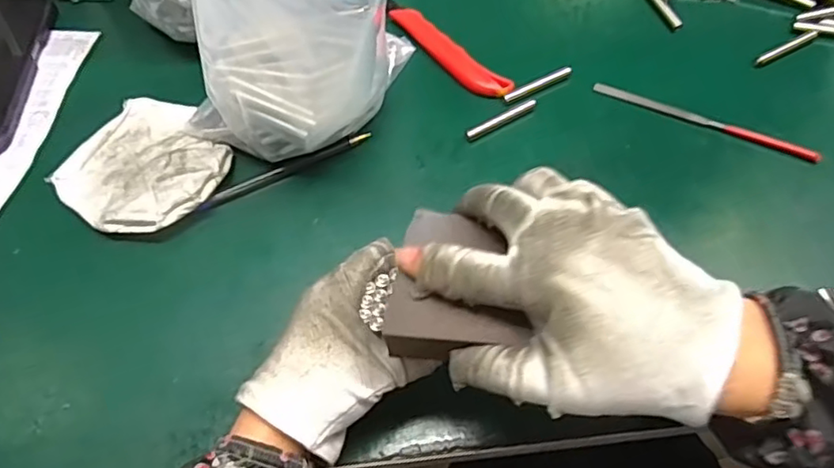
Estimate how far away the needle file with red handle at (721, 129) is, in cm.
43.2
